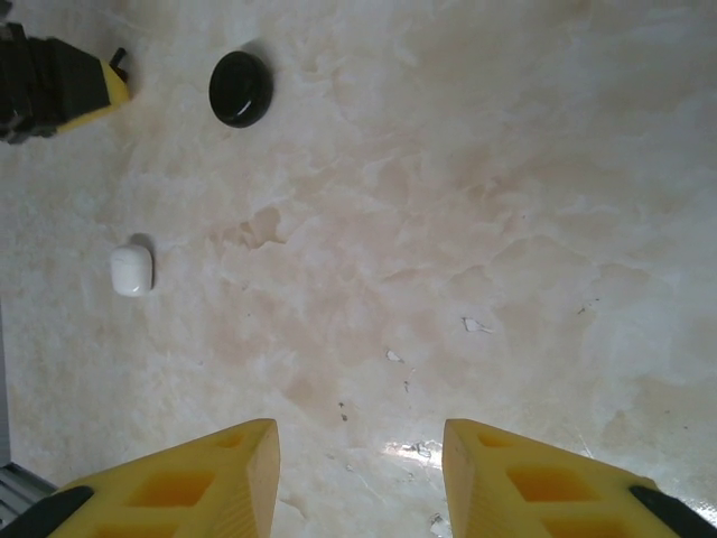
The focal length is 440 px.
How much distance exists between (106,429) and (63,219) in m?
0.232

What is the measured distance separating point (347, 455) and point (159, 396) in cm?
20.5

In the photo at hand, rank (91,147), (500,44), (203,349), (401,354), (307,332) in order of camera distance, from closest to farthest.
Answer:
(500,44), (401,354), (307,332), (203,349), (91,147)

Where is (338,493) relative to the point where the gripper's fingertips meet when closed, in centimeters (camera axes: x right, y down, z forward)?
(-1.3, 10.5, 18.7)

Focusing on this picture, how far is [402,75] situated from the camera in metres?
0.241

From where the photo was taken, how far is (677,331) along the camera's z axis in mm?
178

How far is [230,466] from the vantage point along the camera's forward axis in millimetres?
69

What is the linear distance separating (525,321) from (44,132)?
14.90 inches

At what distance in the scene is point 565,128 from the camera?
197 mm

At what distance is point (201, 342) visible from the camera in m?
0.353

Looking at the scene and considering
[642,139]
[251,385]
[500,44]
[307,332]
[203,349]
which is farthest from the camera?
[203,349]

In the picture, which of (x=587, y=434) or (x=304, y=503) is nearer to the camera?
(x=587, y=434)

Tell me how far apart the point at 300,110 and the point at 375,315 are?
0.458 ft

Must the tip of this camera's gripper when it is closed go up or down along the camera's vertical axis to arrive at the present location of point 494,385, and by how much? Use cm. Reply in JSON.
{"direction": "down", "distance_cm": 2.1}

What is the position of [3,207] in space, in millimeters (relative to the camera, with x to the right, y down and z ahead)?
(-469, -87, 576)

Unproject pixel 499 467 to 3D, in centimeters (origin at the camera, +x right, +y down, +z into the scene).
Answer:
(2.2, 3.0, 6.9)

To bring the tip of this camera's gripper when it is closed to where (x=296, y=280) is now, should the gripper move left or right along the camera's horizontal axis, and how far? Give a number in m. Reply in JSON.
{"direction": "left", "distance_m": 0.042}

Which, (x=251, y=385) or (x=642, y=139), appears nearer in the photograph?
(x=642, y=139)

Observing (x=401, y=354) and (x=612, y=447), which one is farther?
(x=401, y=354)

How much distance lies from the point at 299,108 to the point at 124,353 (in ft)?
0.970

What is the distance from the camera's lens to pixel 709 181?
6.67 inches

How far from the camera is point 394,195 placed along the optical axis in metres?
0.248

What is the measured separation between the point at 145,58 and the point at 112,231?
16.0 centimetres

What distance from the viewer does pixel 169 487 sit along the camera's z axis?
0.235 ft

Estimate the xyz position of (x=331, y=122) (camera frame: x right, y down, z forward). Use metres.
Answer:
(-0.017, -0.092, 0.270)

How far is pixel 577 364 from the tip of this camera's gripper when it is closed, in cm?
14.5

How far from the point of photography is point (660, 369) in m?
0.181
